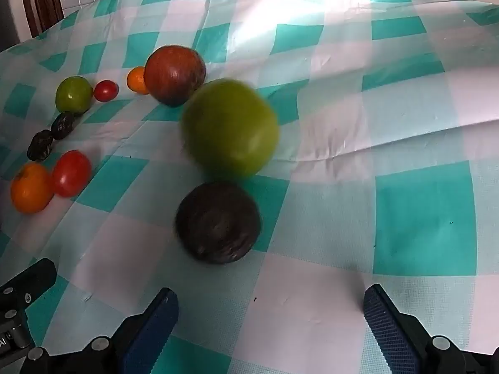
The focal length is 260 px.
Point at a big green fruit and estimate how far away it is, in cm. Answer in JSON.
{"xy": [74, 91], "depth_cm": 22.4}
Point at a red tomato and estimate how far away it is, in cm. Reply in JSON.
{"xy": [72, 172], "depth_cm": 15.7}
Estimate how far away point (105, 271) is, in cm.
12.8
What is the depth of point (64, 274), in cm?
12.5
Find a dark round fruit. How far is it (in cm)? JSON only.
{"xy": [218, 220], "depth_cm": 11.5}
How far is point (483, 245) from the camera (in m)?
0.093
